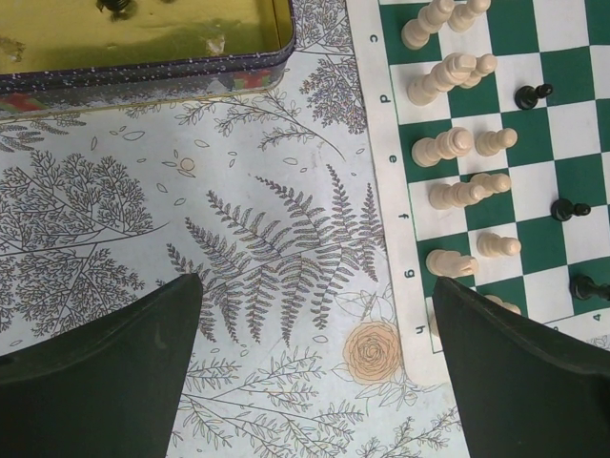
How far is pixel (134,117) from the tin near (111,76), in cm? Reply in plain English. The actual distance between pixel (134,117) and the tin near (111,76) is close to 5.0 centimeters.
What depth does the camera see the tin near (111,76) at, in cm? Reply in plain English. The depth of the tin near (111,76) is 18.1 centimeters.
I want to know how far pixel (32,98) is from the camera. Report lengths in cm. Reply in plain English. The camera is separated from pixel (32,98) by 19.3 centimeters.
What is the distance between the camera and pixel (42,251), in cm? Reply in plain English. The z-distance from the camera to pixel (42,251) is 22.3 centimeters.
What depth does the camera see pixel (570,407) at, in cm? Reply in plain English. The estimated depth of pixel (570,407) from the camera is 6.5 centimeters.
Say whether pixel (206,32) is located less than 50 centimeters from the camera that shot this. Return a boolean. True
